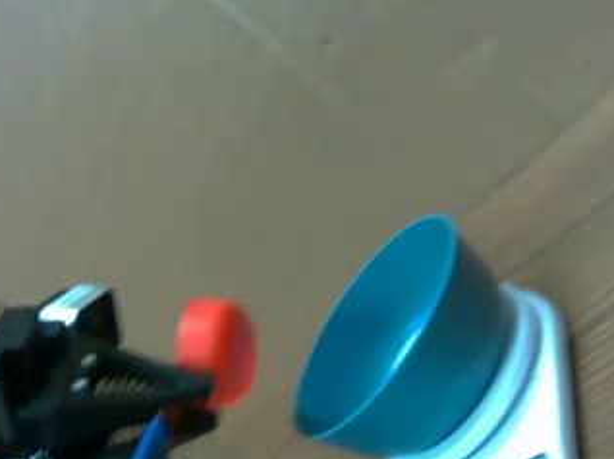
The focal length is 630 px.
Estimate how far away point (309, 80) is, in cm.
62.6
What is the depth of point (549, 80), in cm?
57.5
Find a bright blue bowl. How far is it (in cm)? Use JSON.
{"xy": [419, 400], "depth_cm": 33.6}
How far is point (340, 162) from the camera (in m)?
0.678
